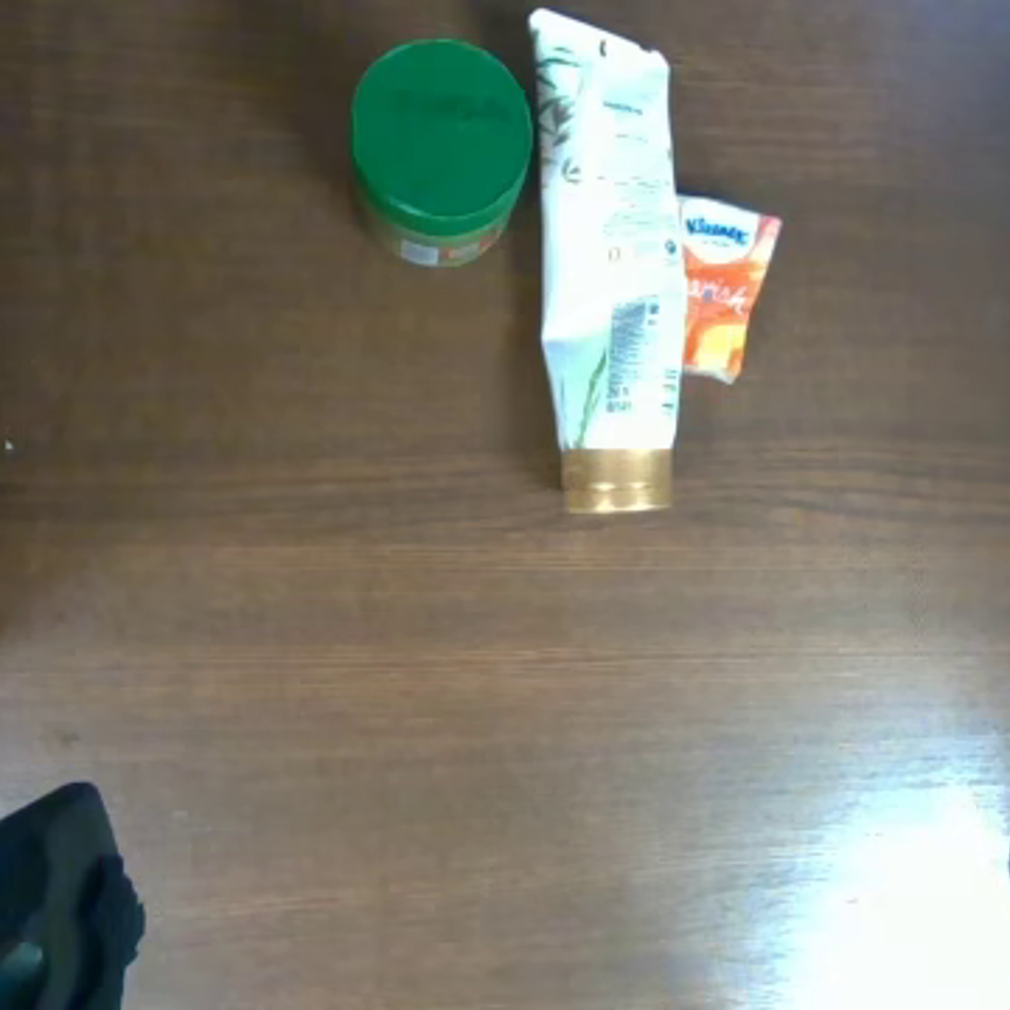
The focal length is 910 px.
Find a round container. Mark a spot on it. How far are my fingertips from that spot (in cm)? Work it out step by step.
Where the fingertips would meet: at (563, 829), depth ≈ 9.5 cm
Round container: at (441, 113), depth ≈ 32.8 cm
Ahead = object depth − fingertip depth = 32.8 − 9.5 = 23.3 cm
Right of the fingertips ≈ -4.6 cm
Down from the fingertips ≈ -17.6 cm
Distance = √(ahead² + right² + down²) = √(23.3² + (-4.6)² + (-17.6)²) = 29.6 cm
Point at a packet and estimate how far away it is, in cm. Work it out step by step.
Position in the image: (728, 234)
Edge pixels: (688, 370), (734, 205)
Size in the image = √((734 − 688)² + (370 − 205)²) = 171 px
Real size ≈ 7.8 cm
Depth = focal length × real size / size in the image = 910 × 7.8 / 171 = 41.5 cm
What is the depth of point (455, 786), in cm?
42.2
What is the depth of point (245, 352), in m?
0.400
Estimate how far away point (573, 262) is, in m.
0.387
